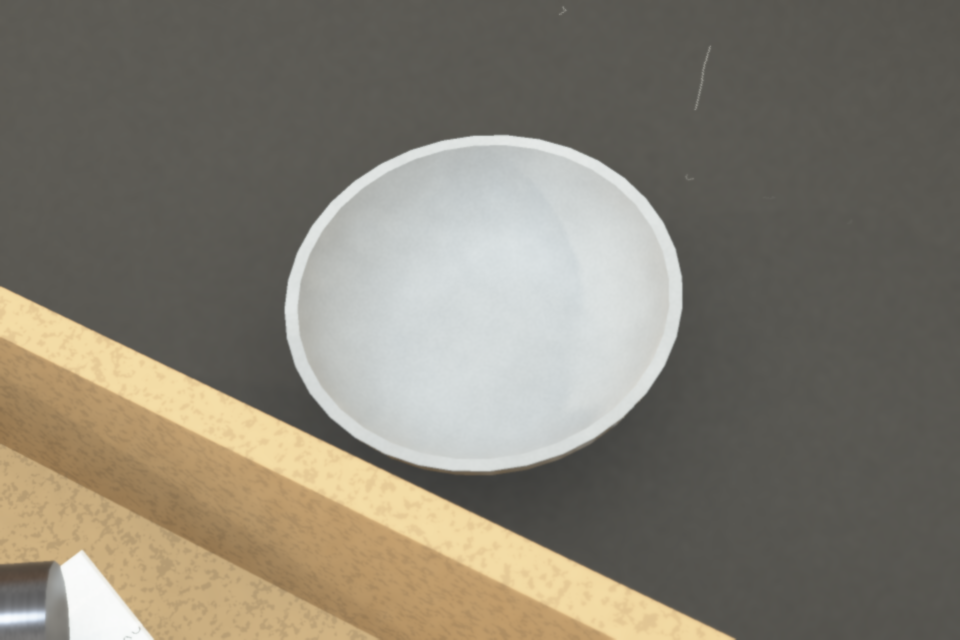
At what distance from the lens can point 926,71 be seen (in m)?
0.486

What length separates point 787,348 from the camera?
444 mm

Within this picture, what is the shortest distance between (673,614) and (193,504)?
0.122m

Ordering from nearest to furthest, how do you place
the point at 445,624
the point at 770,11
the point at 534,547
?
the point at 534,547 < the point at 445,624 < the point at 770,11

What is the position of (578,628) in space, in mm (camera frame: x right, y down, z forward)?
(18, 57, 333)

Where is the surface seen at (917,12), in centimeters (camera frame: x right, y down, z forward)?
(12.1, -8.5, 49.7)

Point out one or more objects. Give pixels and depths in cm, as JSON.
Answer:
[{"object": "bowl", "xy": [483, 304], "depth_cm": 45.3}]

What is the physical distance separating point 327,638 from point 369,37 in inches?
7.17

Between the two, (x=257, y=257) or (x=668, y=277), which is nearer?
(x=668, y=277)

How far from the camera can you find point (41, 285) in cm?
47.3

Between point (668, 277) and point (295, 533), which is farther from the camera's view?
point (668, 277)

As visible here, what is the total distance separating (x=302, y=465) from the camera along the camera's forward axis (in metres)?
0.352

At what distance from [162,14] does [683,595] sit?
23.3 centimetres

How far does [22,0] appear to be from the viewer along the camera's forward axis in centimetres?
52.8

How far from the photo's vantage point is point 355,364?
0.441 m

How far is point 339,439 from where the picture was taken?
1.446 ft

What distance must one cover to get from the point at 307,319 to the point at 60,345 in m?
0.077

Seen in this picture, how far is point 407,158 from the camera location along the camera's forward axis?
0.451 meters
